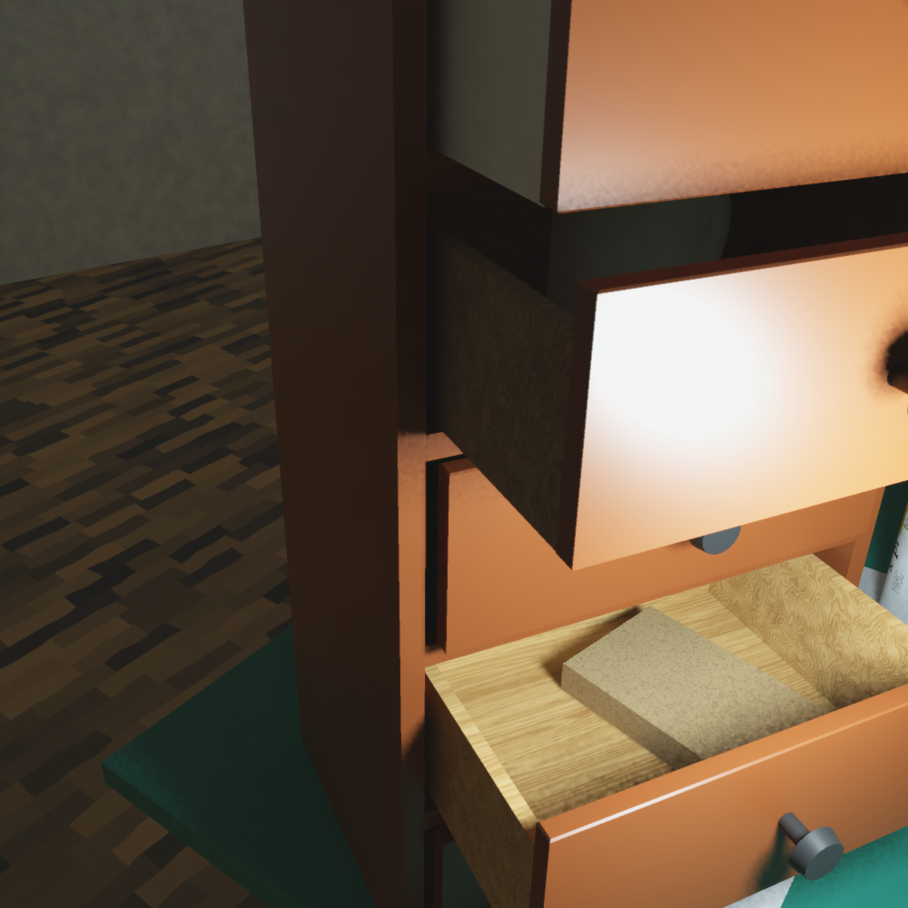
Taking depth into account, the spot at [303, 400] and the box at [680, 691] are 30 cm apart.
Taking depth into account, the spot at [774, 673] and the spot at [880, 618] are 10 cm apart.
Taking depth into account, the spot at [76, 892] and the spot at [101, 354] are 208 cm apart.
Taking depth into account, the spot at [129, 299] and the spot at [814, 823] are 354 cm apart.
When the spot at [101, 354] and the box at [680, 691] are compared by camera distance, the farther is the spot at [101, 354].
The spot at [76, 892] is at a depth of 152 cm.
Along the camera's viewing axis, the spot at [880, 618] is 60 cm out.
